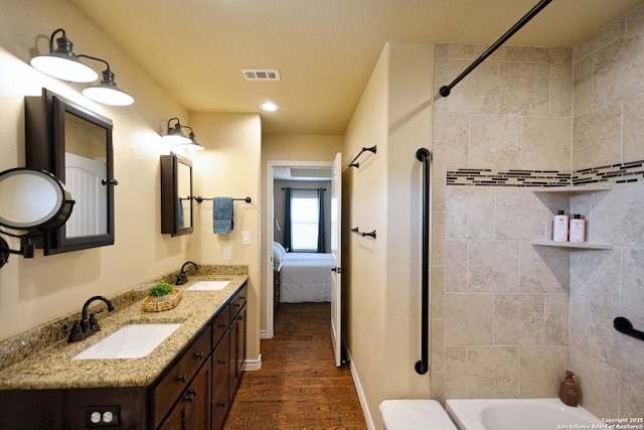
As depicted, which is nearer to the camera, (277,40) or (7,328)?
(7,328)

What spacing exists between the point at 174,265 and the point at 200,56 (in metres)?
1.67

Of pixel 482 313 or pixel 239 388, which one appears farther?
pixel 239 388

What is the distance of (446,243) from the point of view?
1.58 m

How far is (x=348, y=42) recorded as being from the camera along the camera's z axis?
5.26ft

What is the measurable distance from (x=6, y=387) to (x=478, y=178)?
227 cm

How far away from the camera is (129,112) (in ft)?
5.82

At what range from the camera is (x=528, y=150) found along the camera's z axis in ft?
5.29

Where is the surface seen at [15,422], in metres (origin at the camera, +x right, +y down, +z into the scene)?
(-1.09, 0.74, 0.96)

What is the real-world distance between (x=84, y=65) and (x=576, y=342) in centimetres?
284

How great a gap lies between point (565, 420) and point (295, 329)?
2706mm

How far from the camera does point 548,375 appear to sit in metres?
1.59

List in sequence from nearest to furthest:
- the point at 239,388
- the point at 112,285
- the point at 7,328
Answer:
the point at 7,328 < the point at 112,285 < the point at 239,388

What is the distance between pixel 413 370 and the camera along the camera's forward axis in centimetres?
157

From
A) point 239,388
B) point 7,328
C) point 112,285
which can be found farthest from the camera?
point 239,388

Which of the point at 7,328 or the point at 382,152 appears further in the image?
the point at 382,152

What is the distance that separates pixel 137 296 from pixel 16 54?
4.56 ft

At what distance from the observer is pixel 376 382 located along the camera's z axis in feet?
5.68

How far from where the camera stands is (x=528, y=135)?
5.29 feet

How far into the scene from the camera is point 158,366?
3.49ft

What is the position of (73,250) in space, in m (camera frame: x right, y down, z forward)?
(-1.16, 0.17, 1.26)

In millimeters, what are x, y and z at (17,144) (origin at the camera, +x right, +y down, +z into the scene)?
(-1239, -287, 1097)

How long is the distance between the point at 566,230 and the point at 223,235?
2615mm
